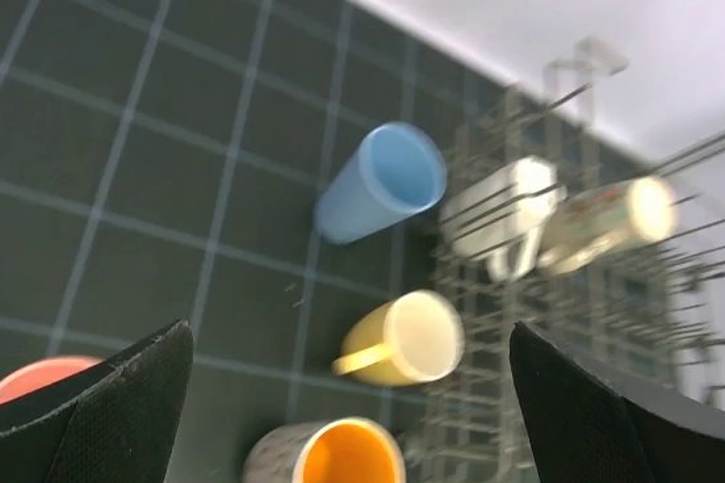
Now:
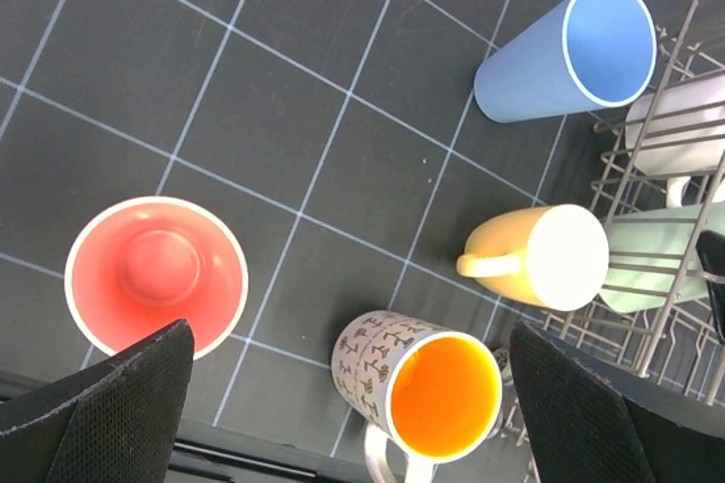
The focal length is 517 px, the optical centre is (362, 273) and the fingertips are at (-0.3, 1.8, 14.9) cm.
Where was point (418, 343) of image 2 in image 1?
[313, 436]
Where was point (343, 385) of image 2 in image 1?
out of view
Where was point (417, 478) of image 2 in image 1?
out of view
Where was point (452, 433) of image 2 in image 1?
out of view
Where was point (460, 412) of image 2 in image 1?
out of view
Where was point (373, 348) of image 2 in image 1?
[277, 457]
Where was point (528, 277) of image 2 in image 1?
[398, 358]
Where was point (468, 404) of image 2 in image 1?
out of view
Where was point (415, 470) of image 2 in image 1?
out of view
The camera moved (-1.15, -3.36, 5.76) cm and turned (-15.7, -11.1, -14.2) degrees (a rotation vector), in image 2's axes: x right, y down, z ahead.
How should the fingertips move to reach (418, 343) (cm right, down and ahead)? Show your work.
In image 1: (313, 436)
Lens distortion: small
Corrected for the turn = (313, 436) rotated by (15.7, 11.1, 14.2) degrees = (393, 286)
Disparity in y = 286 - 343 = -57 px
Pixels from centre = 286 - 273 = 13 px
Depth = (focal length · move down - pixels from centre · move ahead) / disparity = (517 · (-3.36) - 13 · 5.76) / (-57) = (-1737.12 - 74.88) / (-57) = -1812 / (-57) = 31.8 cm
Right of the camera = (x - centre x) · depth / focal length = (418 - 362) · 31.8 / 517 = 3.4 cm
Down from the camera = (y - centre y) · depth / focal length = (343 - 273) · 31.8 / 517 = 4.3 cm
Offset = (right, down, depth) - fingertips = (3.4, 4.3, 31.8) - (-0.3, 1.8, 14.9) = (3.7, 2.5, 16.9) cm
Would closing now pinch that exact spot? no
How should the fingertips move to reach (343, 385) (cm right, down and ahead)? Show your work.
In image 1: out of view, so can't triangulate
Depth ≈ 40.0 cm
Right of the camera = (x - centre x) · depth / focal length = (343 - 362) · 40.0 / 517 = -1.5 cm
Down from the camera = (y - centre y) · depth / focal length = (385 - 273) · 40.0 / 517 = 8.7 cm
Offset = (right, down, depth) - fingertips = (-1.5, 8.7, 40.0) - (-0.3, 1.8, 14.9) = (-1.2, 6.9, 25.1) cm
Would closing now pinch that exact spot? no
